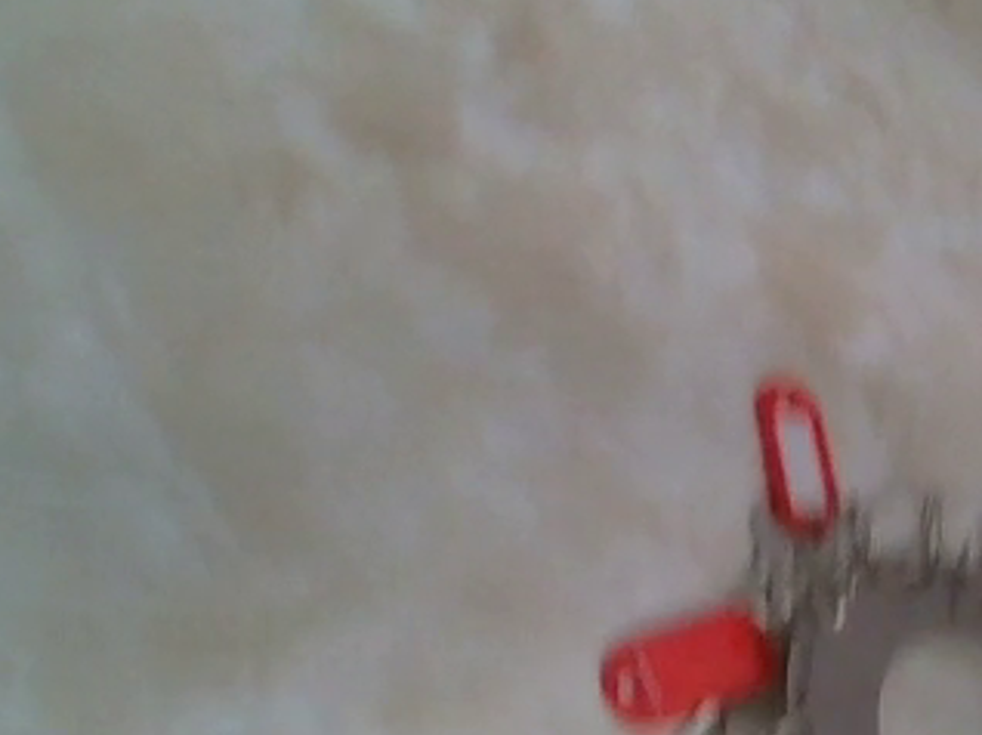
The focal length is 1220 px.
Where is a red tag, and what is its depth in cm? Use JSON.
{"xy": [717, 659], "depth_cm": 29.9}
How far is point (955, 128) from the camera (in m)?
0.45
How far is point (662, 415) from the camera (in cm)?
32.7
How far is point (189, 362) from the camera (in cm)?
26.8
